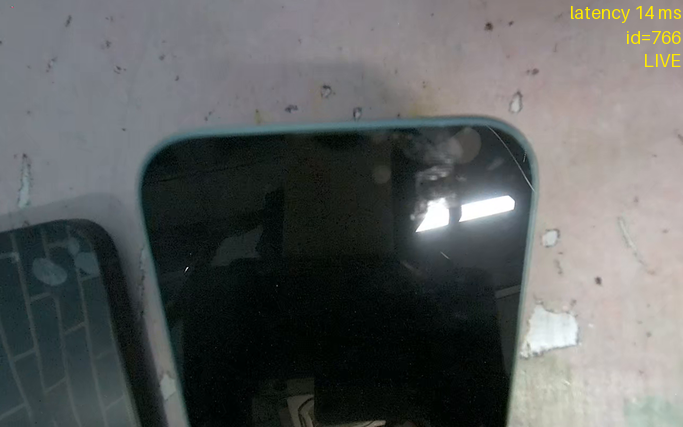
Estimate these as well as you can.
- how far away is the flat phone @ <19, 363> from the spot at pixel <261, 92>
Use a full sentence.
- The spot at pixel <261, 92> and the flat phone @ <19, 363> sit about 109 mm from each other.
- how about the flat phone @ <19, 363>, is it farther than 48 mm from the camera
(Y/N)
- Y.
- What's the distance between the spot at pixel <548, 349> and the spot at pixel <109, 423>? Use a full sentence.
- Measured point to point, the spot at pixel <548, 349> and the spot at pixel <109, 423> are 135 mm apart.
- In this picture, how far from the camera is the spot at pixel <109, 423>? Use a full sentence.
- The range from the camera to the spot at pixel <109, 423> is 109 mm.
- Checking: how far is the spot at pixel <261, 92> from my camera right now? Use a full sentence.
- In camera coordinates, the spot at pixel <261, 92> has a depth of 109 mm.
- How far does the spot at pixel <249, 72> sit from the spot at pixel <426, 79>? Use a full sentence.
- A string stretched from the spot at pixel <426, 79> to the spot at pixel <249, 72> would measure 51 mm.
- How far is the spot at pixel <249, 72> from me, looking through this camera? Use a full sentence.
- In camera coordinates, the spot at pixel <249, 72> has a depth of 109 mm.
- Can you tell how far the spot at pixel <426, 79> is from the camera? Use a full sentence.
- The spot at pixel <426, 79> is at a depth of 102 mm.
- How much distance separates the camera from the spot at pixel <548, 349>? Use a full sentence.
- The camera sees the spot at pixel <548, 349> at a depth of 99 mm.
